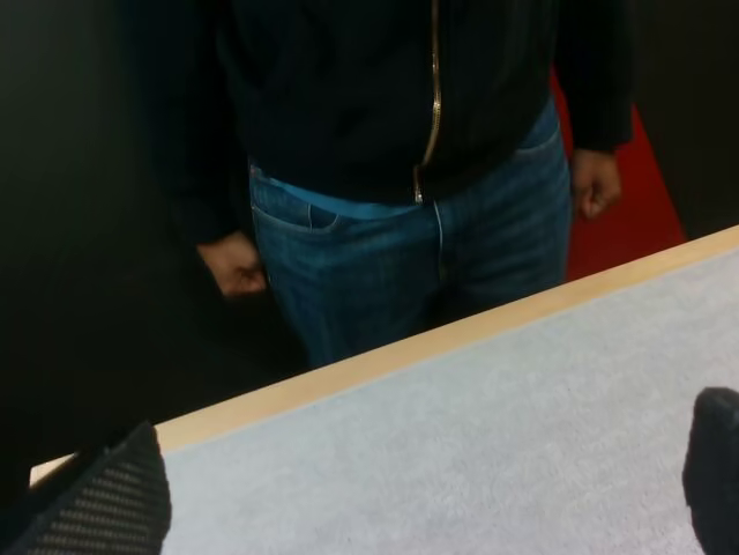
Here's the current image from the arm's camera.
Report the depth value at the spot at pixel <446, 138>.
68.0 centimeters.
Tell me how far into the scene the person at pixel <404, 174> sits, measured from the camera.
69.9 centimeters.
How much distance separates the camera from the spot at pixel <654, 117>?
105.1 centimeters.
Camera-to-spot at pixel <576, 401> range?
62.7 centimeters.
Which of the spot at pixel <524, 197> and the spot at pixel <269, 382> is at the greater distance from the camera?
The spot at pixel <269, 382>.
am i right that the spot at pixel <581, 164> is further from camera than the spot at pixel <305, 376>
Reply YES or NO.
YES.
